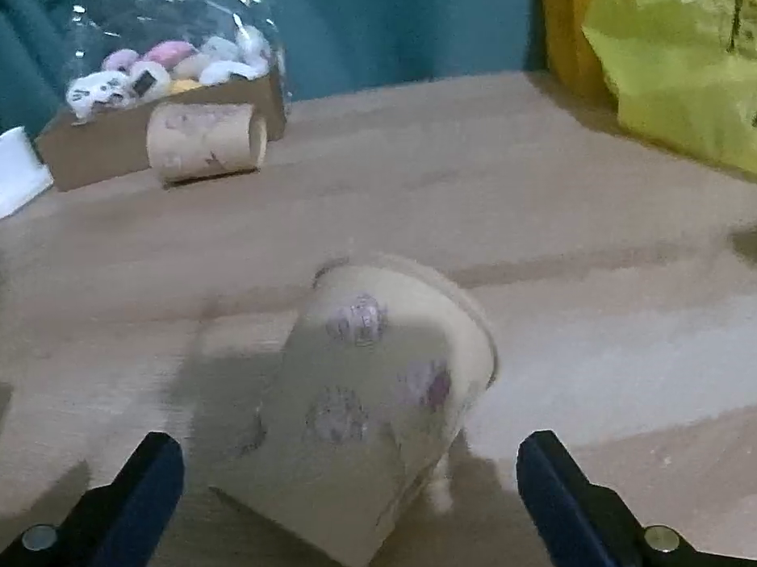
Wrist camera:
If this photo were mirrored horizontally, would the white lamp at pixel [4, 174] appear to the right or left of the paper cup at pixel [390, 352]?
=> Right
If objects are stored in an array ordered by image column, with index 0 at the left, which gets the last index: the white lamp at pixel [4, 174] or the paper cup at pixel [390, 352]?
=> The paper cup
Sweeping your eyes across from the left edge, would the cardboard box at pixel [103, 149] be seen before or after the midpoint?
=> Before
